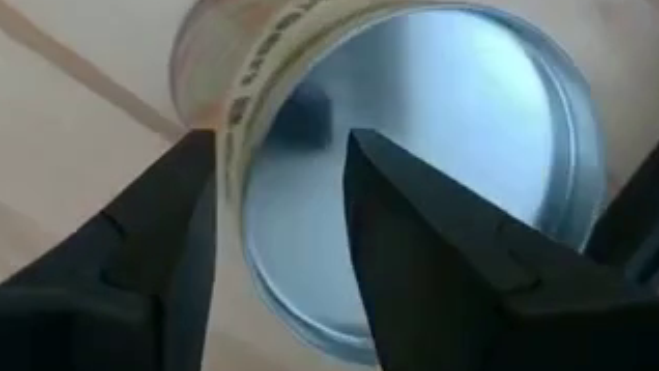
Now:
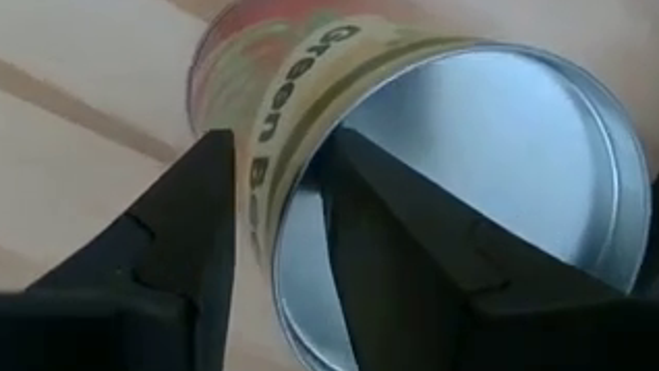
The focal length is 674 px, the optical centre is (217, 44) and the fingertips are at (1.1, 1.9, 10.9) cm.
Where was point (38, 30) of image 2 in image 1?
out of view
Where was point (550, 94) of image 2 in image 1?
[516, 61]
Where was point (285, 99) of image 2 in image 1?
[269, 48]
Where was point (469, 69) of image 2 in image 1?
[441, 26]
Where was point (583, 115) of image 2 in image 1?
[547, 87]
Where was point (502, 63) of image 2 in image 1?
[472, 24]
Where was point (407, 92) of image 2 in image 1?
[381, 46]
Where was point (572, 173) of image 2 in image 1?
[534, 144]
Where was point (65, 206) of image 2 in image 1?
[40, 152]
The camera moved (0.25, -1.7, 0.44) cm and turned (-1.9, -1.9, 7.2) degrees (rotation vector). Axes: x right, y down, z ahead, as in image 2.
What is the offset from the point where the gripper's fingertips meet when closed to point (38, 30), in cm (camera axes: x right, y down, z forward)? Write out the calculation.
In image 1: out of view, so can't triangulate
Estimated depth ≈ 19.4 cm
Right of the camera = (x - centre x) × depth / focal length = (38 - 217) × 19.4 / 674 = -5.2 cm
Down from the camera = (y - centre y) × depth / focal length = (30 - 44) × 19.4 / 674 = -0.4 cm
From the fingertips = (right, down, depth) - fingertips = (-5.2, -0.4, 19.4) - (1.1, 1.9, 10.9) = (-6.3, -2.3, 8.5) cm
Would closing now pinch that exact spot? no
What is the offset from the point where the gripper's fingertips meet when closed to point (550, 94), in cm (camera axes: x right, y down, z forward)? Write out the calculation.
In image 1: (516, 61)
Lens distortion: small
Corrected for the turn = (516, 61) rotated by (1.9, 1.9, -7.2) degrees = (542, -1)
Shift in y = -1 - 94 = -95 px
Pixels from centre = -1 - 44 = -45 px
Depth = (focal length × move down - pixels from centre × move ahead) / shift = (674 × (-1.7) - (-45) × 0.44) / (-95) = (-1145.8 - (-19.8)) / (-95) = -1126 / (-95) = 11.9 cm
Right of the camera = (x - centre x) × depth / focal length = (550 - 217) × 11.9 / 674 = 5.9 cm
Down from the camera = (y - centre y) × depth / focal length = (94 - 44) × 11.9 / 674 = 0.9 cm
From the fingertips = (right, down, depth) - fingertips = (5.9, 0.9, 11.9) - (1.1, 1.9, 10.9) = (4.8, -1.0, 1.0) cm
Would closing now pinch that exact spot? maybe
